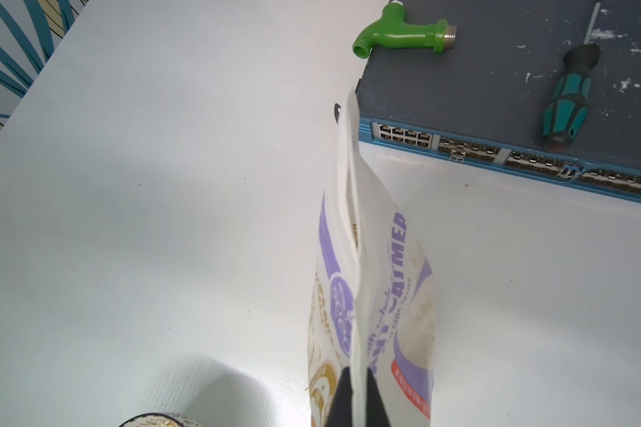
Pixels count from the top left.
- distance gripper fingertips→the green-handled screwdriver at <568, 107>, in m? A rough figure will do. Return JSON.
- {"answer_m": 0.26}
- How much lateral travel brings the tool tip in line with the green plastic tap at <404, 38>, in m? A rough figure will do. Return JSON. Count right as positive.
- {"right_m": 0.05}
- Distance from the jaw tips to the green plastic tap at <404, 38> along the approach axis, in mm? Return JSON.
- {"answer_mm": 270}
